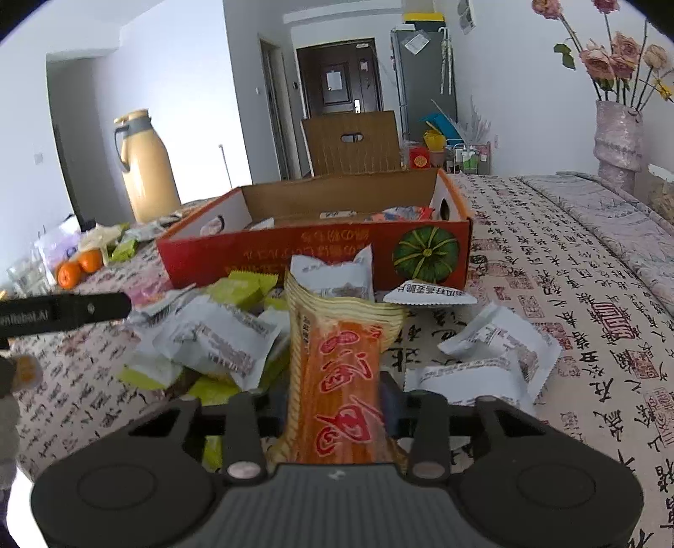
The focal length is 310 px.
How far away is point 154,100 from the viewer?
2.260 metres

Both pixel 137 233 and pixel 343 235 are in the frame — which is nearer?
pixel 343 235

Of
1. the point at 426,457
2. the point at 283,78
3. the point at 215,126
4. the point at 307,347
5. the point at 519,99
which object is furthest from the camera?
the point at 283,78

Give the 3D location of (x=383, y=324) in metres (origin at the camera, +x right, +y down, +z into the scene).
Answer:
(0.021, 0.009, 0.142)

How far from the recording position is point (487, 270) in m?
0.301

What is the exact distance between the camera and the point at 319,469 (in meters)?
0.056

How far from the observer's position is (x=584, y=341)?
195 millimetres

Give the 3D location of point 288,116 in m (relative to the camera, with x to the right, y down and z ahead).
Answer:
(-0.649, -2.467, 3.553)

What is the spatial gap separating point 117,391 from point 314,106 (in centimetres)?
499.1

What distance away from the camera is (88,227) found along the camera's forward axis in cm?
187.0

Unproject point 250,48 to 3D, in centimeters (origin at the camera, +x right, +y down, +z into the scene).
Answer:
(-92.1, -267.6, 236.0)

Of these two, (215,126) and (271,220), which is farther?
(215,126)

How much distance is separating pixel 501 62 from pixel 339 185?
1641 mm

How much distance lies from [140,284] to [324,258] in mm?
291

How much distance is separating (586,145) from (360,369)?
113.2 centimetres

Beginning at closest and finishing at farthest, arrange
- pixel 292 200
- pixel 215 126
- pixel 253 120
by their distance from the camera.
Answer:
pixel 292 200 → pixel 215 126 → pixel 253 120

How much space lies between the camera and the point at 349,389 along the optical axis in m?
0.106

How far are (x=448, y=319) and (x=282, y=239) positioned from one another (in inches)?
6.28

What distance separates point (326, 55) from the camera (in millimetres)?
3606

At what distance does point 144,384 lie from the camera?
0.170 metres

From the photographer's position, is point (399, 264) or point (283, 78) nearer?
point (399, 264)

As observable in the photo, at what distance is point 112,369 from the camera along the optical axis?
0.786ft

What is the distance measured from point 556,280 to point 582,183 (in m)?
0.500
